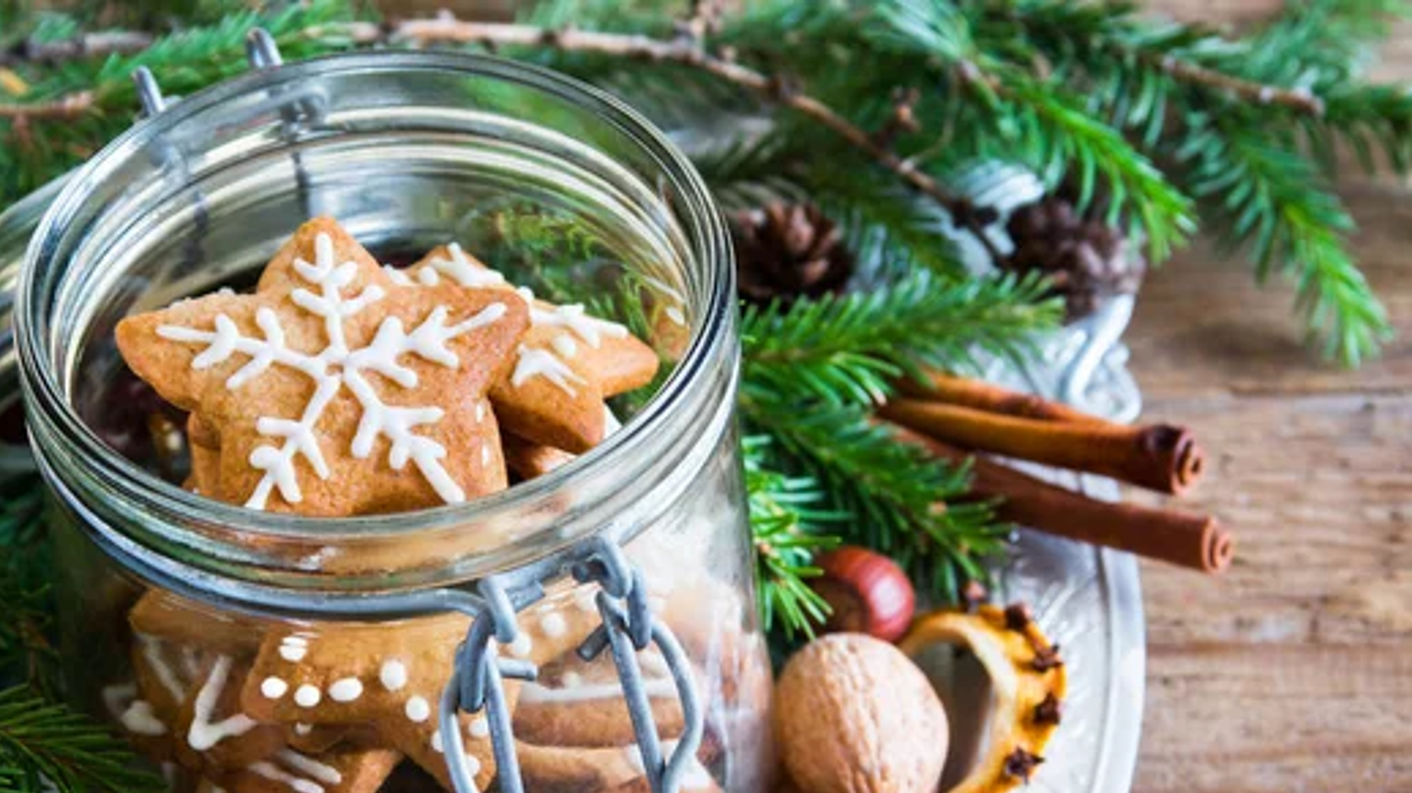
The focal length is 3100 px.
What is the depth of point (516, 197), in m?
0.586
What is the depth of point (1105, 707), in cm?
62.3
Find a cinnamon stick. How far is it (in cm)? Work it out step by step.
Position in the image: (1094, 516)
Edge pixels: (903, 434), (1230, 560)
Size in the image = √((1230 - 903)² + (560 - 434)²) = 350 px
Physical size ≈ 7.3 cm
Depth = focal length · physical size / size in the image = 3100 · 7.3 / 350 = 64.7 cm
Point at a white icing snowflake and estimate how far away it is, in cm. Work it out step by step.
Position in the image: (339, 377)
Edge pixels: (159, 328), (442, 410)
Size in the image = √((442 - 159)² + (410 - 328)²) = 295 px
Physical size ≈ 5.0 cm
Depth = focal length · physical size / size in the image = 3100 · 5.0 / 295 = 52.5 cm
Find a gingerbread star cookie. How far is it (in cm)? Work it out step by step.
Position in the image: (336, 382)
Edge pixels: (124, 355), (489, 404)
Size in the image = √((489 - 124)² + (404 - 355)²) = 368 px
Physical size ≈ 6.3 cm
Depth = focal length · physical size / size in the image = 3100 · 6.3 / 368 = 53.1 cm
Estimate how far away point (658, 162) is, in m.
0.547
